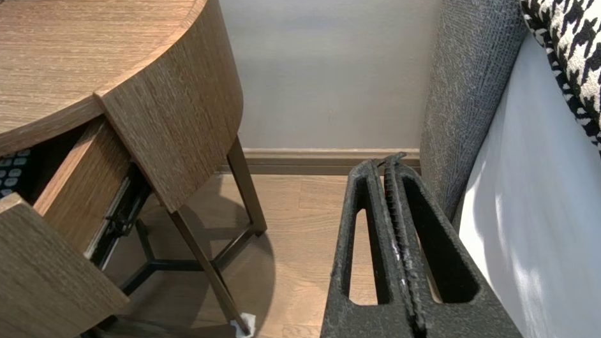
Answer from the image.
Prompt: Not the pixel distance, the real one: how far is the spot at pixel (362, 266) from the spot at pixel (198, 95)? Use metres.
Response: 0.569 m

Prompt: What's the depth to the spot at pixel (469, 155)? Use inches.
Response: 19.6 in

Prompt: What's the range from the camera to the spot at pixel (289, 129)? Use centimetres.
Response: 98.2 cm

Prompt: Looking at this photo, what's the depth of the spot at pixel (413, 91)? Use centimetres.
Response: 82.1 cm

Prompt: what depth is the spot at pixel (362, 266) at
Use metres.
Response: 0.840 m

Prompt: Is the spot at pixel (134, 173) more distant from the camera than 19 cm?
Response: Yes

